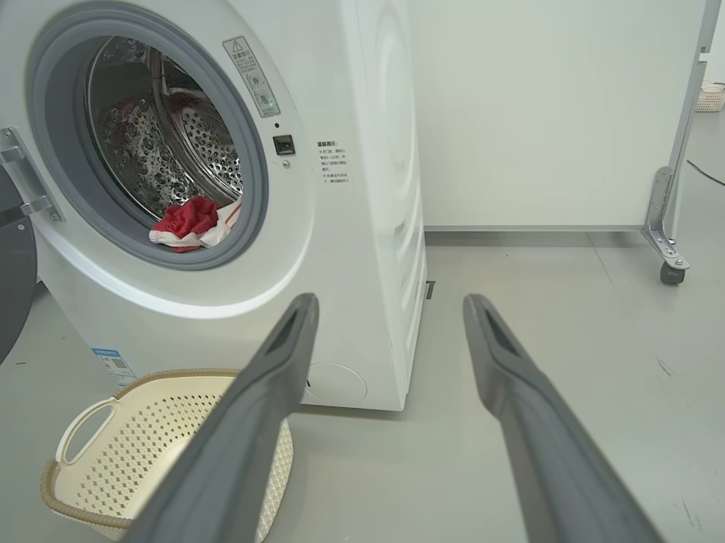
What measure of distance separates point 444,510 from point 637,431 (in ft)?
1.010

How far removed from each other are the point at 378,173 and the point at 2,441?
0.904m

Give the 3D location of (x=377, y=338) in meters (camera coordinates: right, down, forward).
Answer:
(0.022, 0.097, 0.523)

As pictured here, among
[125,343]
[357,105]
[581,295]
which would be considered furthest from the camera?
[581,295]

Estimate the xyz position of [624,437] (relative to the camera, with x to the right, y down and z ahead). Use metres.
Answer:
(0.379, 0.240, 0.494)

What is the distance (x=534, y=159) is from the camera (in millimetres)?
914

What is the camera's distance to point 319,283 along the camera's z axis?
0.495 metres

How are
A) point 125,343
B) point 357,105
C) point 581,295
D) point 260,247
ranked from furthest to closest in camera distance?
1. point 581,295
2. point 125,343
3. point 260,247
4. point 357,105

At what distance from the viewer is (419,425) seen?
22.94 inches

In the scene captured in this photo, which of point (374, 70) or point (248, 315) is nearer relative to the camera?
point (374, 70)

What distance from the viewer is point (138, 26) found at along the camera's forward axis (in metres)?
0.390

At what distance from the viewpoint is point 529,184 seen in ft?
3.089

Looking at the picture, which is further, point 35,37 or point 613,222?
point 613,222

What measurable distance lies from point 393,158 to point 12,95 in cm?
48.7

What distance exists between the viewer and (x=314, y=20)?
0.362 meters

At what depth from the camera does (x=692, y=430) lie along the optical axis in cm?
48.3

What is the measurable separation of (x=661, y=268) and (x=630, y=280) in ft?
0.223

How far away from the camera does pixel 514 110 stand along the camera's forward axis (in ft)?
2.891

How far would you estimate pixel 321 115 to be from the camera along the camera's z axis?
39.7 centimetres

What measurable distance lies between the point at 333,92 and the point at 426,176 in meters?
0.650

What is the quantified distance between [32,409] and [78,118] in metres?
0.648

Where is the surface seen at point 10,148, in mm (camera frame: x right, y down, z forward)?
(-469, -164, 502)
